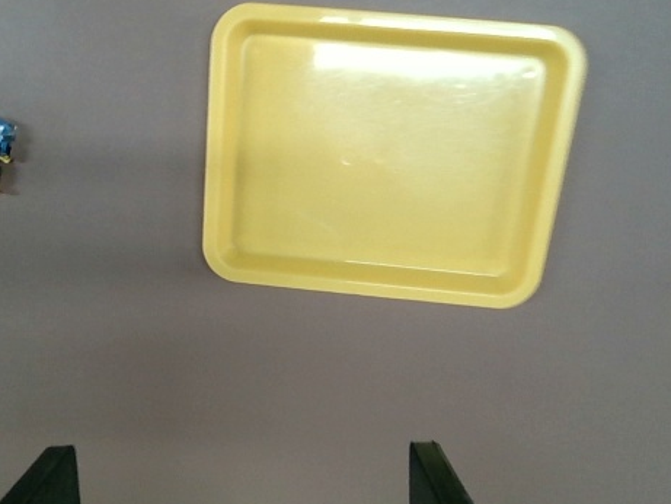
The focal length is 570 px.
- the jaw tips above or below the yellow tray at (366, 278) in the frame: below
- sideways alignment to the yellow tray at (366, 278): right 100 millimetres
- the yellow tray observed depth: 567 millimetres
